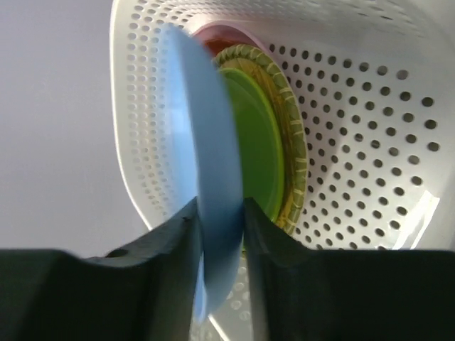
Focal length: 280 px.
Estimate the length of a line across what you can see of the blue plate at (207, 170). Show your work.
Physical span ≈ 13.3 cm
Edge pixels: (192, 38), (222, 303)
Apparent span = √((222 − 192)² + (303 − 38)²) = 267 px
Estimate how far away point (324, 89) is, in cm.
20.0
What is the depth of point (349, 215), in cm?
19.9
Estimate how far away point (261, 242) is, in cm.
8.6
